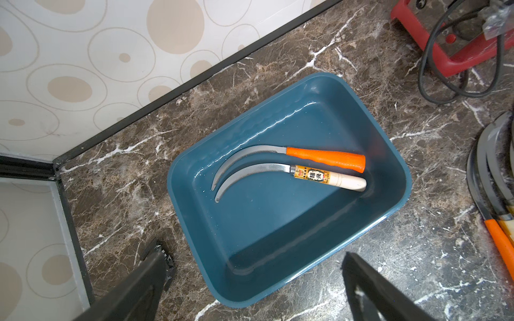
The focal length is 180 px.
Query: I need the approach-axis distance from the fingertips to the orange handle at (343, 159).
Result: Looks like 236 millimetres.
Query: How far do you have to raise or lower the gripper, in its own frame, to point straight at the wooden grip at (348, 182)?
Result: Go 91 millimetres down.
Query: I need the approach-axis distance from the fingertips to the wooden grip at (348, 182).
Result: Looks like 208 millimetres.
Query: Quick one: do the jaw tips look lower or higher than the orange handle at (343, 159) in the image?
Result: The jaw tips are lower in the image.
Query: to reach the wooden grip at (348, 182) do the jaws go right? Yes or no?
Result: Yes
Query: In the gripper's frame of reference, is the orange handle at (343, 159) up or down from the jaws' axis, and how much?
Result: It's 62 millimetres down.
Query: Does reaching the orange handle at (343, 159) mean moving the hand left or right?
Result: Easy: right.
